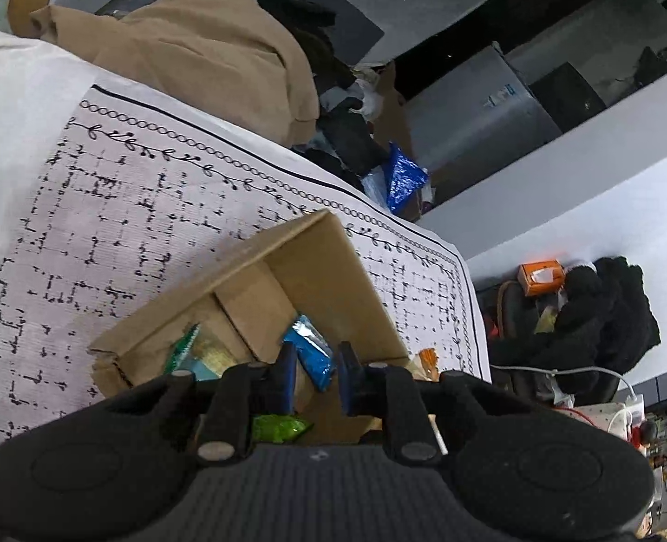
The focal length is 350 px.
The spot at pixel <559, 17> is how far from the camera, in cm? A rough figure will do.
123 centimeters
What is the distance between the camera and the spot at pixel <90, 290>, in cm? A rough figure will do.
21 centimeters
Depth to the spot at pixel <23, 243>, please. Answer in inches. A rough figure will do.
7 inches
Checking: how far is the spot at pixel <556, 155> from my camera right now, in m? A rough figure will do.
0.79 meters
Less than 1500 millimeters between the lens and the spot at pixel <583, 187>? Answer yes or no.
yes
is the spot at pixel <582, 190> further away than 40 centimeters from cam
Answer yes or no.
yes
